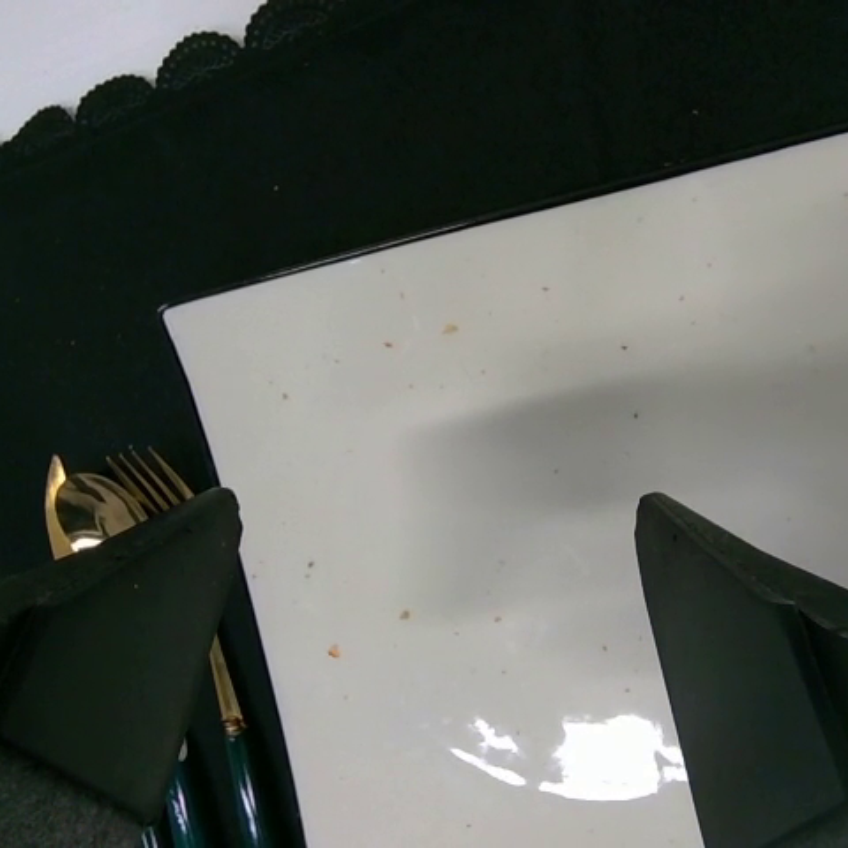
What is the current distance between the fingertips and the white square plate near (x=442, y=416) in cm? 6.5
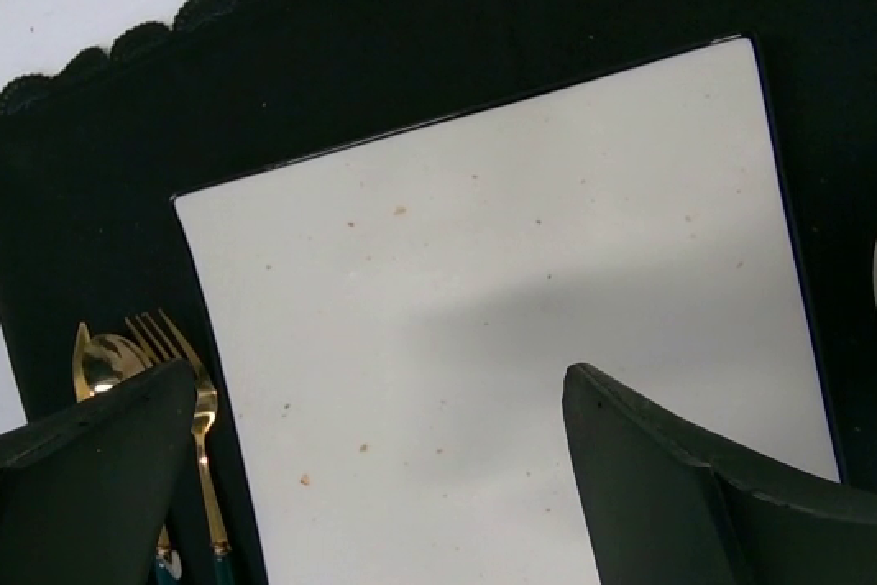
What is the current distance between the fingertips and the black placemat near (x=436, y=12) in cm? 15.7
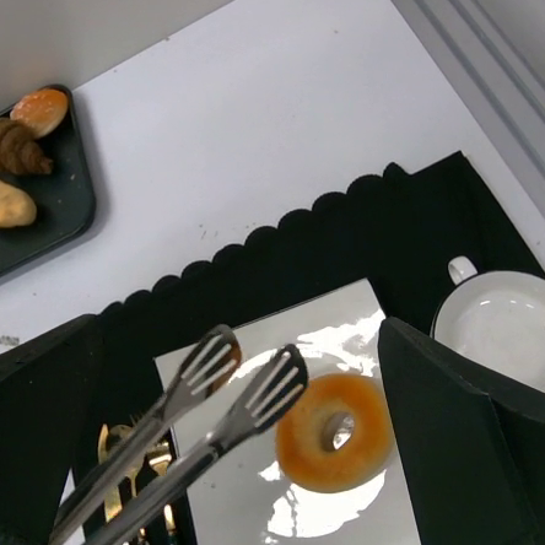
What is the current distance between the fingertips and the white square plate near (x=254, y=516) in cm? 30.4
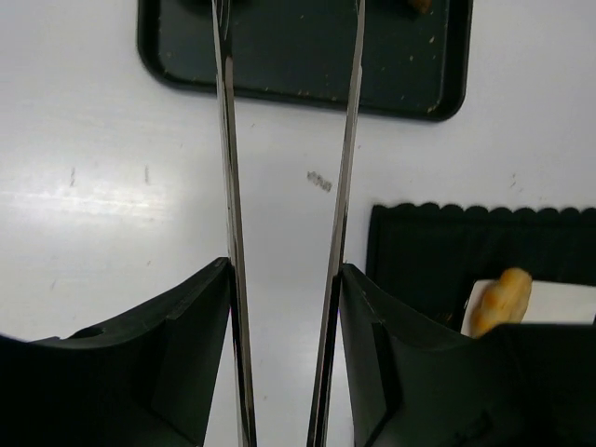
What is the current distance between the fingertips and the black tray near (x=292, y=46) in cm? 30.2
